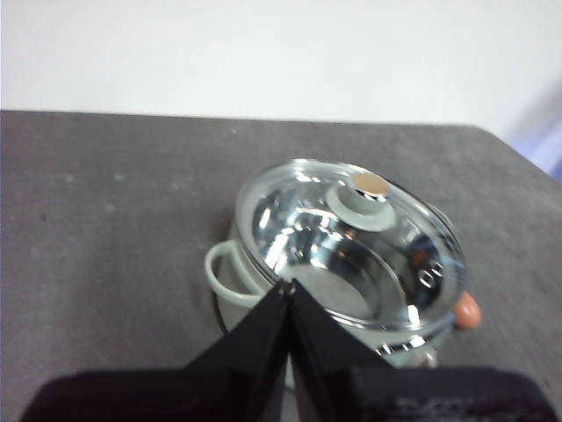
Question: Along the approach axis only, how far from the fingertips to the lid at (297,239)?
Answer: 13.2 inches

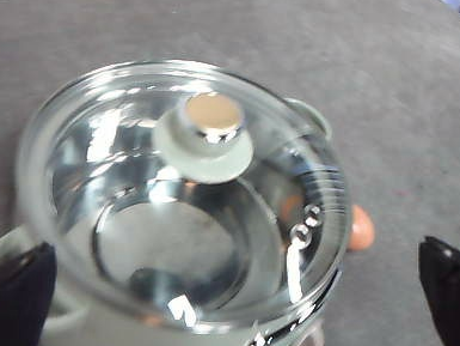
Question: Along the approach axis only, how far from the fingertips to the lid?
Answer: 13.8 inches

